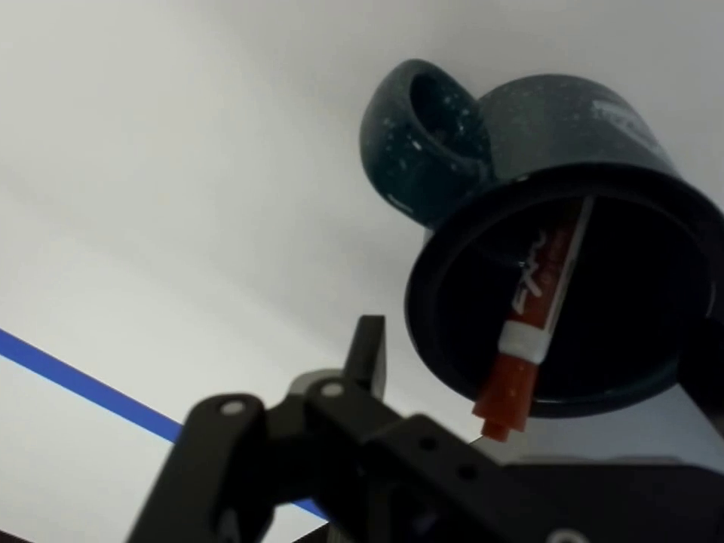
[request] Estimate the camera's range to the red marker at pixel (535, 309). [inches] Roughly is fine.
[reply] The red marker at pixel (535, 309) has a depth from the camera of 8 in.
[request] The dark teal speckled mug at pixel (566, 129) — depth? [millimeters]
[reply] The dark teal speckled mug at pixel (566, 129) is at a depth of 174 mm.
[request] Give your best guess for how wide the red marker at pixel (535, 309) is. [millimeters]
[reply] The red marker at pixel (535, 309) measures 16 mm across.
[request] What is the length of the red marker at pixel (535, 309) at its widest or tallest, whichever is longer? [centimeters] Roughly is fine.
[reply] The estimated length of the red marker at pixel (535, 309) is 8 cm.
